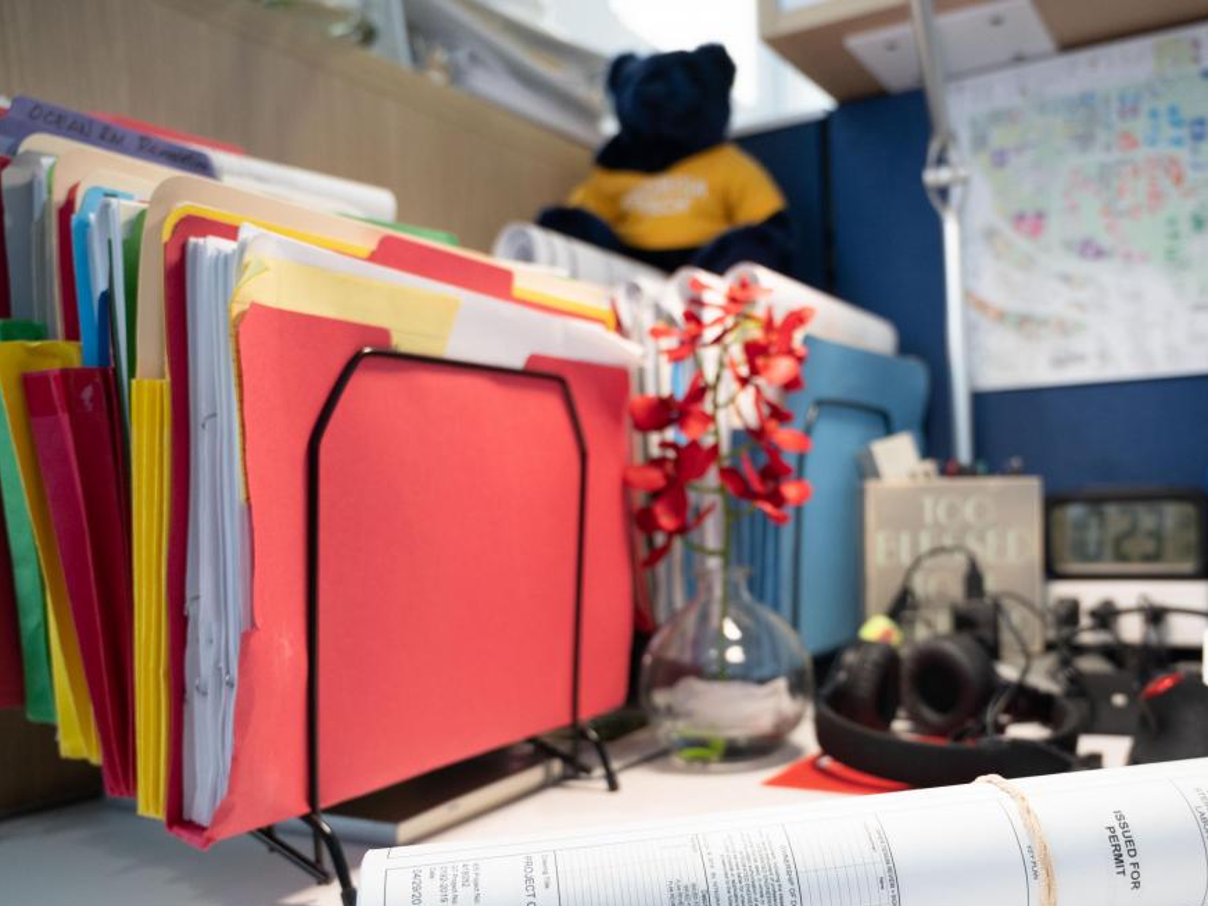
Is the red file folder at (178, 394) small enough across to fit a 14 centimeters opening? (yes/no) Answer: No.
What's the length of the vector from the wire file holder at (311, 817) to the red file folder at (178, 394), in cm? Digits only. Answer: 20.4
how far away is the blue file folder at (835, 477) from the camera in this shot
(Unit: cm) Digits only. Answer: 107.4
Which is closer to the camera if you compare the wire file holder at (311, 817) and the rolled blueprint? Answer: rolled blueprint
